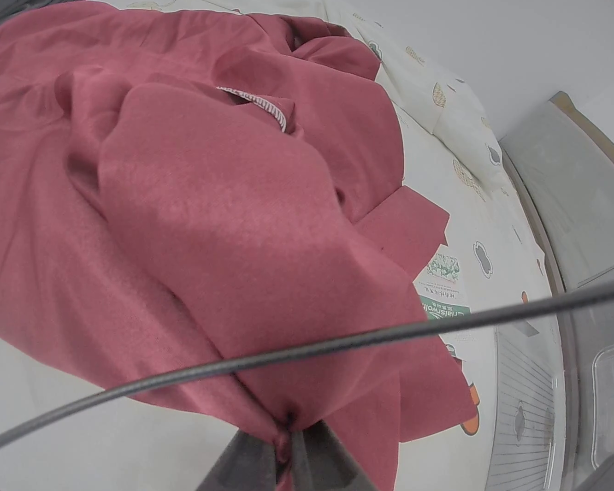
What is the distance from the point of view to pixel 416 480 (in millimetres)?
96

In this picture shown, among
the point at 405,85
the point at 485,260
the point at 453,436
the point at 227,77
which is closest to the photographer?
the point at 453,436

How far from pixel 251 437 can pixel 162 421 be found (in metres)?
0.04

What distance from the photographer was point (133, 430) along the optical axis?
2.35 inches

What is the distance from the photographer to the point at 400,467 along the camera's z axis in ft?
0.32

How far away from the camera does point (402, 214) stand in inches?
6.44

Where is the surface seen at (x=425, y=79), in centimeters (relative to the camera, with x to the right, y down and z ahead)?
(20.5, -28.8, 34.9)

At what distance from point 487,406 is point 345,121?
10.11 inches

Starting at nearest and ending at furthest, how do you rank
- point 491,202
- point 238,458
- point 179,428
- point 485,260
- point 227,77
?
point 238,458, point 179,428, point 227,77, point 485,260, point 491,202

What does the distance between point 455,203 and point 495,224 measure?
0.14 metres

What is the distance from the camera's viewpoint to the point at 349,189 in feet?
0.49

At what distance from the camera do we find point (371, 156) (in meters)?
0.16

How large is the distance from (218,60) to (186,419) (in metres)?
0.27

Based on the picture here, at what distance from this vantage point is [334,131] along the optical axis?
5.93 inches

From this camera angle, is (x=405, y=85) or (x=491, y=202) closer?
(x=405, y=85)

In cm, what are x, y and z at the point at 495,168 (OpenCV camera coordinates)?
(33.3, -14.4, 35.7)

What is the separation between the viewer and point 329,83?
151mm

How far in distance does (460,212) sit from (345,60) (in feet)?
0.74

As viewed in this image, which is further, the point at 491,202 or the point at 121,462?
the point at 491,202

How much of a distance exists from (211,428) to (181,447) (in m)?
0.01

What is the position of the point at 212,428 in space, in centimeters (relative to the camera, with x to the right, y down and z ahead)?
(-3.8, 7.4, 7.5)

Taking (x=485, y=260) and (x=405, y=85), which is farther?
(x=405, y=85)

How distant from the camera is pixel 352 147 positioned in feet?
0.51
